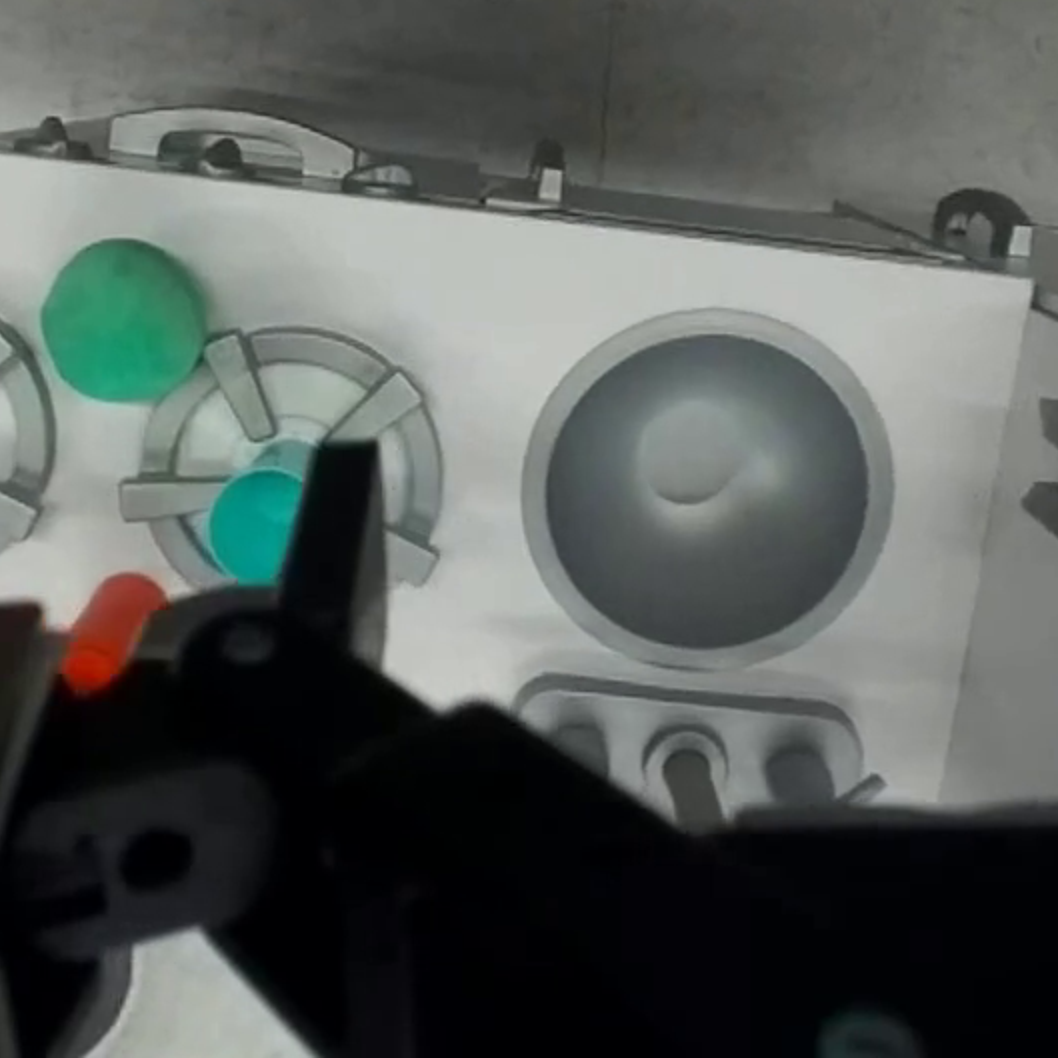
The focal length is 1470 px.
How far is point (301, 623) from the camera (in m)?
0.117
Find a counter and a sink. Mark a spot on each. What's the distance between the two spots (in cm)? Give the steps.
Counter: at (489, 359), depth ≈ 64.1 cm
Sink: at (703, 547), depth ≈ 66.7 cm
Gap across the image ≈ 12.9 cm
Depth gap = 66.7 − 64.1 = 2.6 cm
Distance = √(gap across the image² + depth gap²) = √(12.9² + 2.6²) = 13.2 cm
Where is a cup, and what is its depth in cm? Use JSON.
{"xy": [255, 527], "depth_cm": 58.1}
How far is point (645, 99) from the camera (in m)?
1.039
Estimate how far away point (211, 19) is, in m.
1.028
